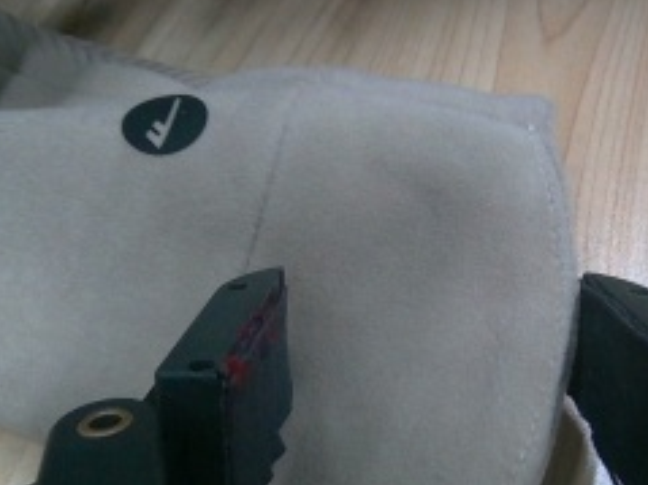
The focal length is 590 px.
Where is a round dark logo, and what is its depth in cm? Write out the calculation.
Location: (164, 125)
Edge pixels: (123, 124), (204, 124)
Span in the image = 204 - 123 = 81 px
Physical span: about 1.7 cm
Depth = focal length * physical span / span in the image = 590 * 1.7 / 81 = 12.4 cm
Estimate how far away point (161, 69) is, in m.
0.145
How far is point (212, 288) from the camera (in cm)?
10.5
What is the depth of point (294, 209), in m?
0.109
